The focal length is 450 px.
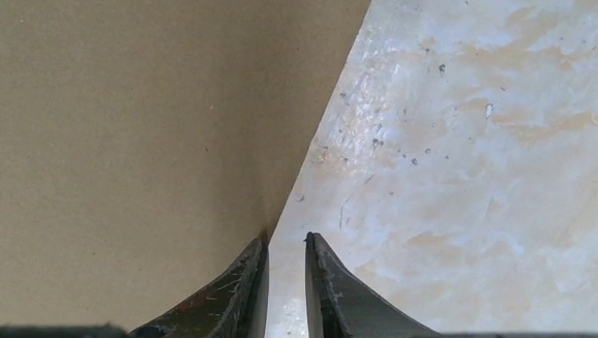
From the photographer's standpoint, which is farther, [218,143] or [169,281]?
[169,281]

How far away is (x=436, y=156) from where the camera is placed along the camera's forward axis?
0.678 ft

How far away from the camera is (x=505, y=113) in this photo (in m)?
0.20

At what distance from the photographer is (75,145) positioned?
17.1 cm

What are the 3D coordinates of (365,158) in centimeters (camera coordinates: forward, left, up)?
(20.5, -3.0, 0.5)

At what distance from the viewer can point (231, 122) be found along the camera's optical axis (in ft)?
0.58

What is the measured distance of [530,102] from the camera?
20.0cm

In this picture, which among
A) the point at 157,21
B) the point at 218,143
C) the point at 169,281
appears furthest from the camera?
the point at 169,281

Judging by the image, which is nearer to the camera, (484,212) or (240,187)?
(240,187)

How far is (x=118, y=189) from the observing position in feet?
0.59

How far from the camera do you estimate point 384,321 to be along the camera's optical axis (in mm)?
79

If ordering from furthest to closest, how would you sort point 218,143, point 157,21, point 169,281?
point 169,281 → point 218,143 → point 157,21

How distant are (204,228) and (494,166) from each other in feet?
0.45

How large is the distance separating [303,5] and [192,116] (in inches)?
2.32

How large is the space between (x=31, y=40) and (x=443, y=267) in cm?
20.9

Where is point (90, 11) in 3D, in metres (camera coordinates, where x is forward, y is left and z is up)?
(0.155, 0.072, 0.055)

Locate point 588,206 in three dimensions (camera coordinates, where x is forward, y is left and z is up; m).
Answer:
(0.224, -0.146, -0.019)

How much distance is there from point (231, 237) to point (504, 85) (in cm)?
13.7

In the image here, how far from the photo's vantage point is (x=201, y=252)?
0.20 m

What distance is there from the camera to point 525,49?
0.19 meters

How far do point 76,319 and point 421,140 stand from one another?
178 mm

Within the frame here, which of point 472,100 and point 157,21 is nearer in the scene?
point 157,21

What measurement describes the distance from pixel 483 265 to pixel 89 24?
212 millimetres
